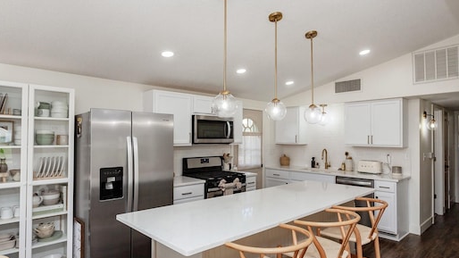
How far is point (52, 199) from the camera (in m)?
3.062
